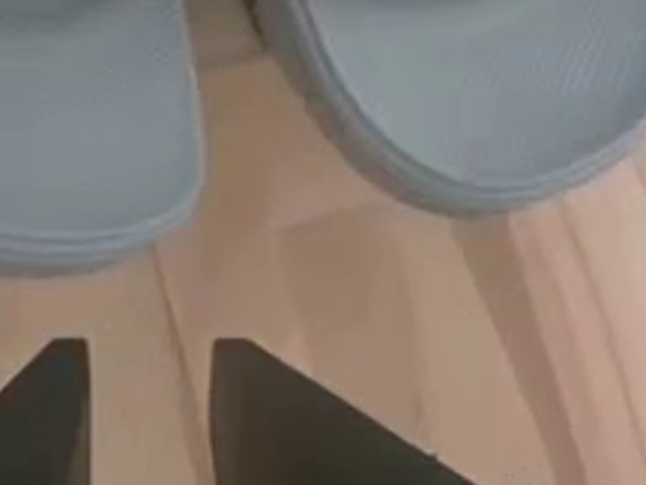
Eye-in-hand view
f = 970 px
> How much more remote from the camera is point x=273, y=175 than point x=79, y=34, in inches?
8.1 inches
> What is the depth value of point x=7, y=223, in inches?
6.3 inches
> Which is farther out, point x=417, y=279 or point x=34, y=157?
point x=417, y=279
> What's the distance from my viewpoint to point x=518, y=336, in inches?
16.1 inches
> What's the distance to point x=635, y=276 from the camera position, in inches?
16.9 inches
